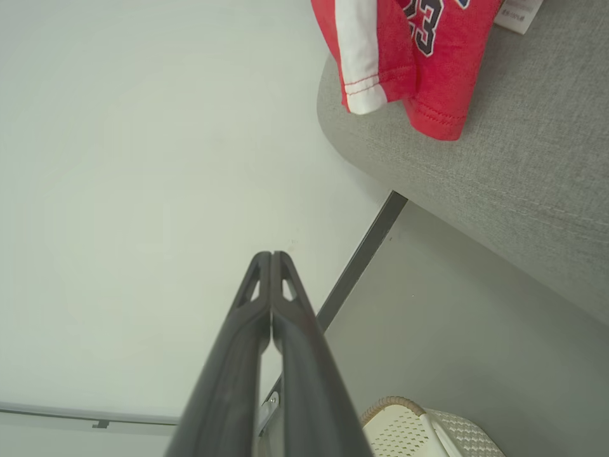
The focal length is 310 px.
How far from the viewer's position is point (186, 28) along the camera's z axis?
0.466 metres

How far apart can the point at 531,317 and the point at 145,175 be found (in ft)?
2.139

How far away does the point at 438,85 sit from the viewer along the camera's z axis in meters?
0.185

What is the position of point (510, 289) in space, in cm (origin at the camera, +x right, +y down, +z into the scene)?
(31.3, 9.2, 47.5)

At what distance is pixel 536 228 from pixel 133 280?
0.675 m

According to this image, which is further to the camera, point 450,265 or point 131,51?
point 450,265

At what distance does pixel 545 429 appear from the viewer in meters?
0.378

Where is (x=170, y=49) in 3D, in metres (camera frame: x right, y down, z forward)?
(-0.203, -0.272, 0.471)

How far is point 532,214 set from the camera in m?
0.180

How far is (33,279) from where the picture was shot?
0.567 meters

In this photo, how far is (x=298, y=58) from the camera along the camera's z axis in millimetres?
526

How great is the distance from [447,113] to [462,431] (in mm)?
395

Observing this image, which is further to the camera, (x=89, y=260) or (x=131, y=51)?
(x=89, y=260)

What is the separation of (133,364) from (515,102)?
87.8 centimetres

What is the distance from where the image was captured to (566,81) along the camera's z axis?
15.9 cm

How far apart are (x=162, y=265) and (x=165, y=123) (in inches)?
11.26

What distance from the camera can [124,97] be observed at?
18.97 inches

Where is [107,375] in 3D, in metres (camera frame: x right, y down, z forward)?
(-0.503, 0.374, 0.724)

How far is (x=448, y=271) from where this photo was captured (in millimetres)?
576

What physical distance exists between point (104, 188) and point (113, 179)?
0.024 metres

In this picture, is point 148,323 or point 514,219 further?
point 148,323

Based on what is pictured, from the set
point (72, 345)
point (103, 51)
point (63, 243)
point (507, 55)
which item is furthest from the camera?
point (72, 345)

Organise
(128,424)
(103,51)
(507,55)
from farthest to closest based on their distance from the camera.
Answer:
(128,424) > (103,51) > (507,55)
